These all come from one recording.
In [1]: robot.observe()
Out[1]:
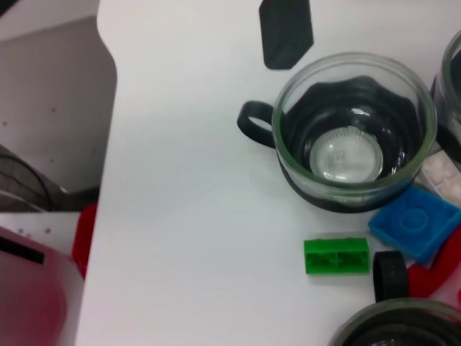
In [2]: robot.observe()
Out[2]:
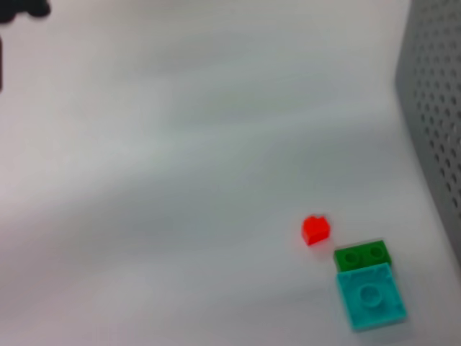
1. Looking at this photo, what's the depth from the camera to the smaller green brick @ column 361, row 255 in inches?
10.8 in.
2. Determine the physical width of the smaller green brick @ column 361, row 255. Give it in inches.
0.6 in.
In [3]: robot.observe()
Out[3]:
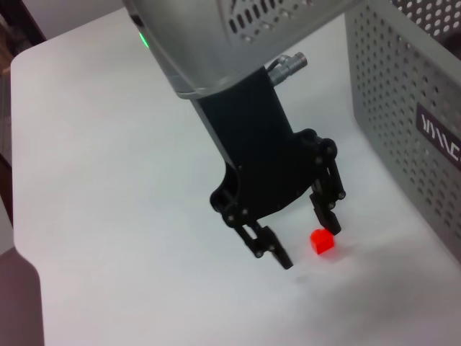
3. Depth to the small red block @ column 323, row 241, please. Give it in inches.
13.2 in.
